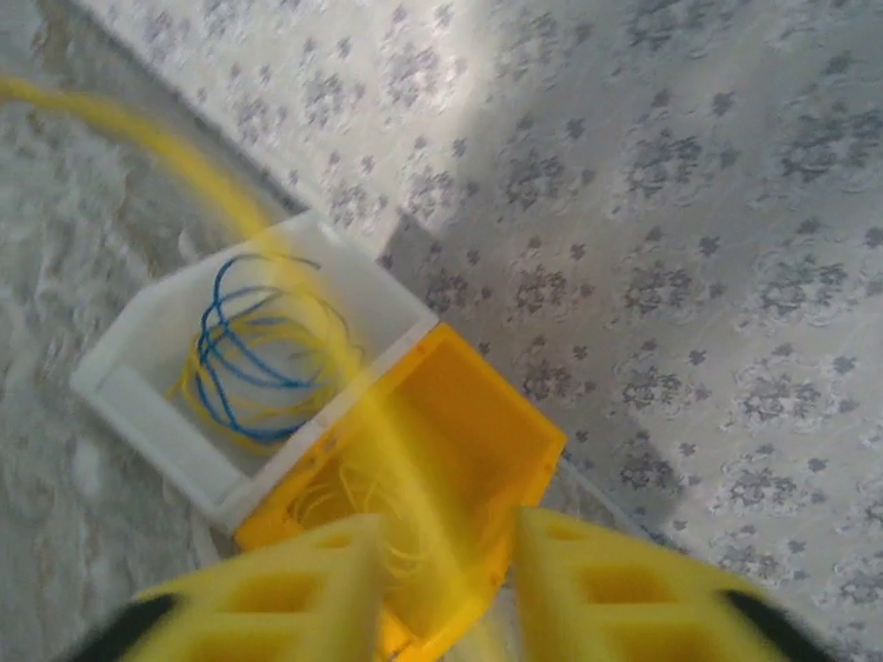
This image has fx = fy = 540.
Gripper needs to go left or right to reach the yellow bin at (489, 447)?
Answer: Looks like right.
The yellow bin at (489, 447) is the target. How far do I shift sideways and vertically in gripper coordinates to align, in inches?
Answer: Go 1.3 in right and 6.9 in down.
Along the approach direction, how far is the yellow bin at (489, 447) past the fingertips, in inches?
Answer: About 10.0 in, forward only.
